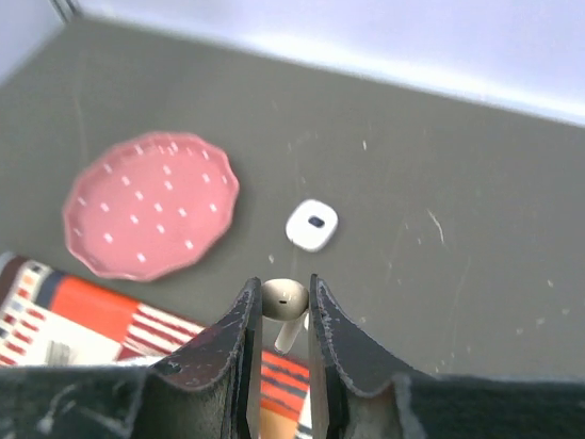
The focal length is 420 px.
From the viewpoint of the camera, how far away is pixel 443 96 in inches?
21.64

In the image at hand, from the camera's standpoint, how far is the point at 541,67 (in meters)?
0.501

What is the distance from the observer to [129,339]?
39.6 cm

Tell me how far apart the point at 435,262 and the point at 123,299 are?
1.039ft

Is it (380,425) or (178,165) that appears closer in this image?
(380,425)

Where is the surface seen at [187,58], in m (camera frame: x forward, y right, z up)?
(0.636, -0.159, 0.243)

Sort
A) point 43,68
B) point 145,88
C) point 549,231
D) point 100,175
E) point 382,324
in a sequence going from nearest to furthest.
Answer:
1. point 382,324
2. point 549,231
3. point 100,175
4. point 145,88
5. point 43,68

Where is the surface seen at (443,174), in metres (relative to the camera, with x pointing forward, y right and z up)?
(0.481, 0.175, 0.052)

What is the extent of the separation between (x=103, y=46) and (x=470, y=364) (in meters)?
0.684

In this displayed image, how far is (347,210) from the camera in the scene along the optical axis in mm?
465

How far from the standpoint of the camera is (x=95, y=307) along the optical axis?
41.3 centimetres

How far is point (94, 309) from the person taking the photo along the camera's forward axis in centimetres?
41.3

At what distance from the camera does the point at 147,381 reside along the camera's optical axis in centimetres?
3.4

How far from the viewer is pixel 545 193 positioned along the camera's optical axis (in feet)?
1.496

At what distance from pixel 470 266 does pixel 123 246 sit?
0.366 metres

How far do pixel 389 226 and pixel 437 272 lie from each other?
0.070m

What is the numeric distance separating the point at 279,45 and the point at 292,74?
6.9 centimetres

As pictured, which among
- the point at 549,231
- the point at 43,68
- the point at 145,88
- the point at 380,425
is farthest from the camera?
the point at 43,68

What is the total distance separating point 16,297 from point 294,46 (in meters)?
0.487

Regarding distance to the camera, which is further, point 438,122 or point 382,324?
point 438,122

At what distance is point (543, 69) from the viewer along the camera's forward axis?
0.502m

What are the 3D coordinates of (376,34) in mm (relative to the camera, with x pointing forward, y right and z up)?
(561, 113, 247)

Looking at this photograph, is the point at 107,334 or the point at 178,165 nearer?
the point at 107,334
